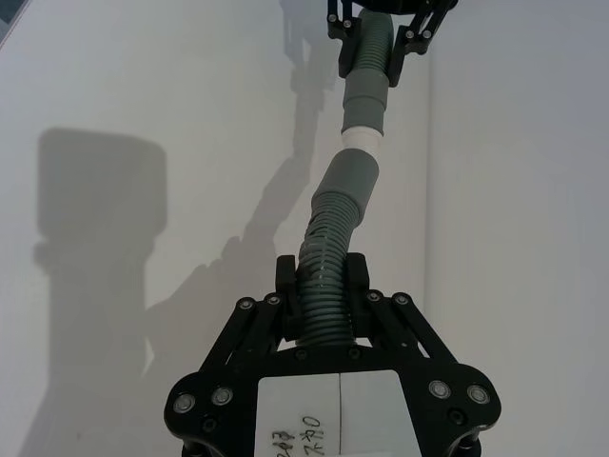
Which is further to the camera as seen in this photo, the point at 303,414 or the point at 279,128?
the point at 279,128

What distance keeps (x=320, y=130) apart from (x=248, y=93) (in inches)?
2.59

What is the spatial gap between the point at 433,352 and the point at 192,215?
141 millimetres

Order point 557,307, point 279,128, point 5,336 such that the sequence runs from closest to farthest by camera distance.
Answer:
point 5,336 < point 279,128 < point 557,307

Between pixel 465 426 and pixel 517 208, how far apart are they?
48.2 centimetres

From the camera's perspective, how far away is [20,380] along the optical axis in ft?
0.474

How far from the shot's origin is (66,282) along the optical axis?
0.160m

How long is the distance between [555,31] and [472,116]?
0.153 metres

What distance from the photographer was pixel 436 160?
56.3 centimetres

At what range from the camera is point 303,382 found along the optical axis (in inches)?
4.23

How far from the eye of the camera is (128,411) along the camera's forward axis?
6.72 inches

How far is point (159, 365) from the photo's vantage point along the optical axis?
18.2 cm

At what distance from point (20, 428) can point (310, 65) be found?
0.275 m

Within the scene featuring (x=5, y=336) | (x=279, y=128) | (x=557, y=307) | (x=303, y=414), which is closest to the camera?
(x=303, y=414)

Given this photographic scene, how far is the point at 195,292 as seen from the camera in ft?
0.660

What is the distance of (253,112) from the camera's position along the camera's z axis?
0.245 meters

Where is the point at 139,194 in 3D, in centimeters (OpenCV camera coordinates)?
(-8.4, -1.7, 18.7)

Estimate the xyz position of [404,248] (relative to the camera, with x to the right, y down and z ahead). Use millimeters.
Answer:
(119, 24, 453)

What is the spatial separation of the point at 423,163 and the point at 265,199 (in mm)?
344

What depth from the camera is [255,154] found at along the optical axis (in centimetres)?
24.0

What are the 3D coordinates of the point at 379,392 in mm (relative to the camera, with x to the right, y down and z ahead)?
(20, 46, 104)

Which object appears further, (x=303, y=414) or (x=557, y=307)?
(x=557, y=307)
